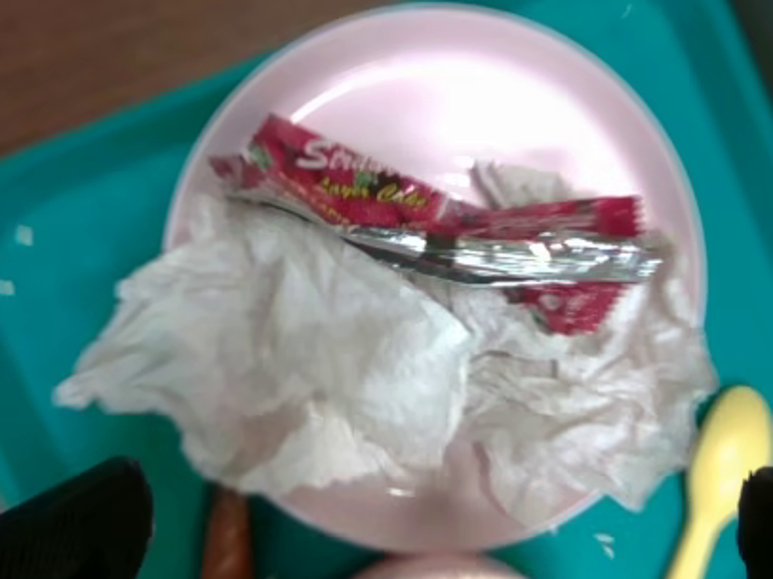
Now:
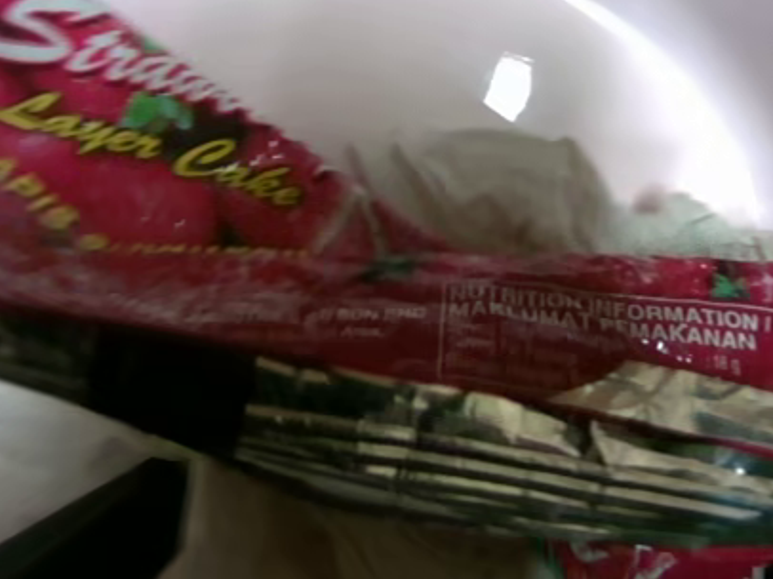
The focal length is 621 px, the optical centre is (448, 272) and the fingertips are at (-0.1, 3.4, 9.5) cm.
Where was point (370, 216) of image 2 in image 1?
[455, 205]
